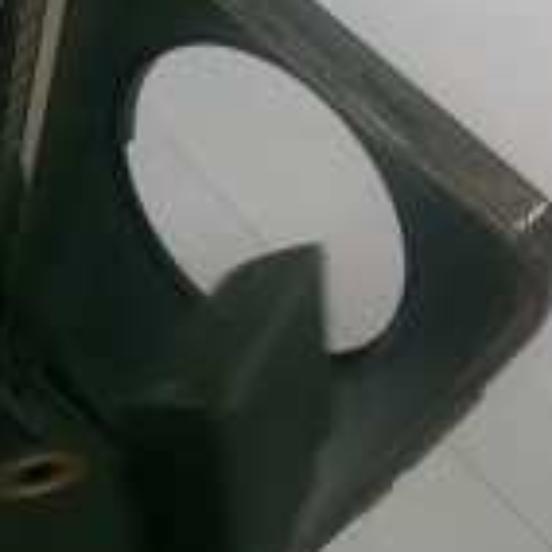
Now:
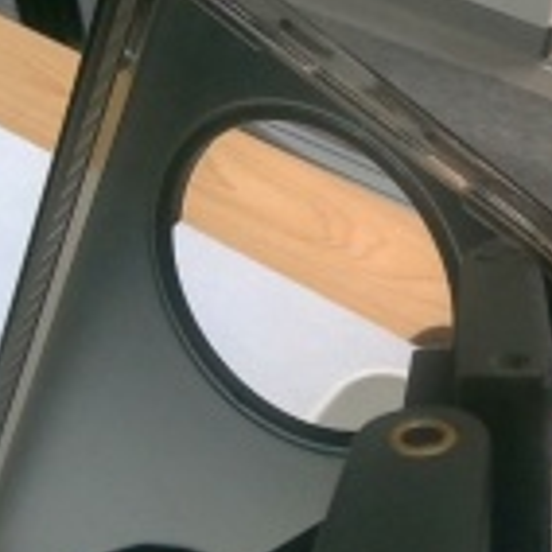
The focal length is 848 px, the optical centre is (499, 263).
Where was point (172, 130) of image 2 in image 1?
moved
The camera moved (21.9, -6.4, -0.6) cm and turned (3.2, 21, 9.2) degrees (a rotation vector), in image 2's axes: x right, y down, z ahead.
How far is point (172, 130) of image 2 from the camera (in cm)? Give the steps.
In image 1: it moved, so can't triangulate
Depth ≈ 11.2 cm
